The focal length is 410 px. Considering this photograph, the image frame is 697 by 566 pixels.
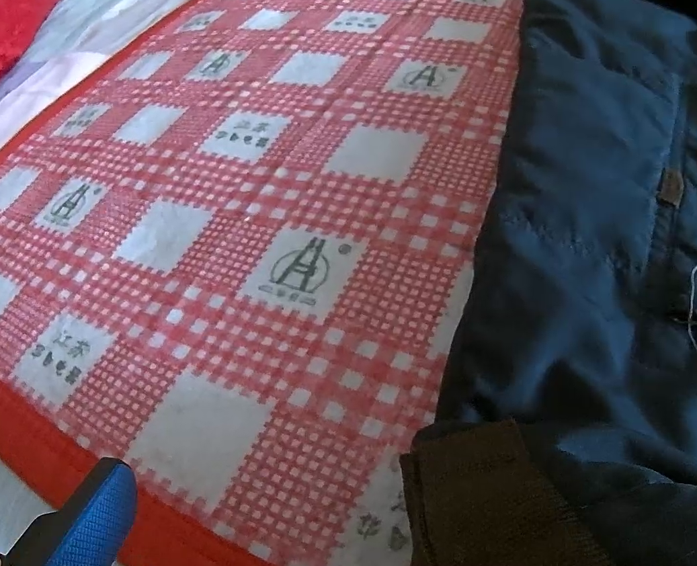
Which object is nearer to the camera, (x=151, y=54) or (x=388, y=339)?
(x=388, y=339)

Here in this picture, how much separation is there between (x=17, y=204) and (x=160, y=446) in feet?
0.600

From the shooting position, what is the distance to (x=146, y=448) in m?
0.118

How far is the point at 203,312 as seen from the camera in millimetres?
144

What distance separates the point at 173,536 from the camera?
0.103 meters

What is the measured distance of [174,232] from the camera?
167 mm

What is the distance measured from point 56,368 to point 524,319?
6.57 inches

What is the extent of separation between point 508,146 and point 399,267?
0.073 metres

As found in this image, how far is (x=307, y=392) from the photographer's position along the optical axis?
12.5 cm

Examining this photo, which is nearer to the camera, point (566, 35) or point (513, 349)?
point (513, 349)

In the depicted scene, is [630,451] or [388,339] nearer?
[630,451]

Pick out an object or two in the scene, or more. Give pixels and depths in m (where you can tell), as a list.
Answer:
- large dark navy jacket [668,194]: 0.143 m
- red-and-white checked mat [232,194]

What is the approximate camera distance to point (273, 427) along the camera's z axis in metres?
0.120

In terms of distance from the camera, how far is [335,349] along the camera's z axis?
132 mm

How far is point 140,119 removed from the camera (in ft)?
0.709

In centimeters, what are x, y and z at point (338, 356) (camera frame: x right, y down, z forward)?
(-0.3, 2.2, 13.1)

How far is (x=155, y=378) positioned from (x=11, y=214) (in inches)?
6.24

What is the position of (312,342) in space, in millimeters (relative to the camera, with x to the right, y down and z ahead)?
(-11, 19, 135)
